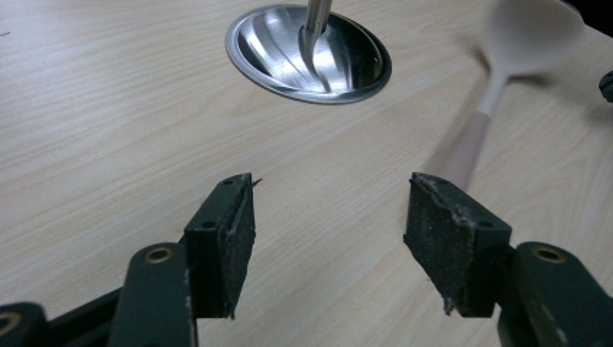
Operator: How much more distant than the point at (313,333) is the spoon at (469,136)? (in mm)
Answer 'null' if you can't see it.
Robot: About 112 mm further away.
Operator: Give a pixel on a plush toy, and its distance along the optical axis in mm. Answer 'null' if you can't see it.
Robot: null
